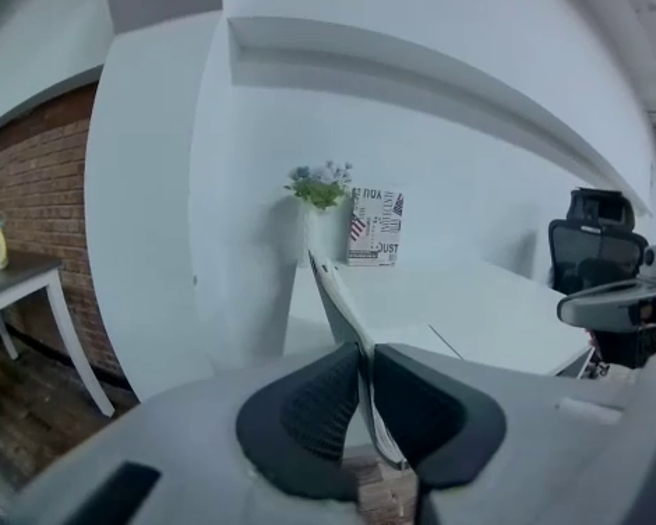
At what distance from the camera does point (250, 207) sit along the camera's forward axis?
0.671m

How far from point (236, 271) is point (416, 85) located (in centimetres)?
94.6

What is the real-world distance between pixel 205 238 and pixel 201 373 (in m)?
0.432

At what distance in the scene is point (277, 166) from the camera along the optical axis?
2.105 ft

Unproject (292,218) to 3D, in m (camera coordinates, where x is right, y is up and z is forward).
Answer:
(-0.120, 0.144, 0.692)

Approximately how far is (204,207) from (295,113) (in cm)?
40.4

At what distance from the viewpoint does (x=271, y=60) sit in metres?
0.530

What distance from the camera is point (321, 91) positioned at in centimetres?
57.7

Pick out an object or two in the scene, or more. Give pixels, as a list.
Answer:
- thin leaf (335, 300)

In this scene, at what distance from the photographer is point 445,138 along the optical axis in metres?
0.647

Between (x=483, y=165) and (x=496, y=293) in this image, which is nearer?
(x=496, y=293)

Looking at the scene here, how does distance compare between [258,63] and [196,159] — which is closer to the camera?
[196,159]

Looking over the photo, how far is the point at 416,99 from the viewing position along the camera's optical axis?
598 millimetres

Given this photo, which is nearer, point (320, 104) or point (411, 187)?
point (320, 104)

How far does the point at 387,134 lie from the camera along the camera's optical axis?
0.633m

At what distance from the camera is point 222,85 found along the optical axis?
1.601ft

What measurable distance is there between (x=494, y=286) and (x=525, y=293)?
0.318 feet

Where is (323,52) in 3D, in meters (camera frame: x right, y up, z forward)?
(-0.048, 0.713, 0.528)
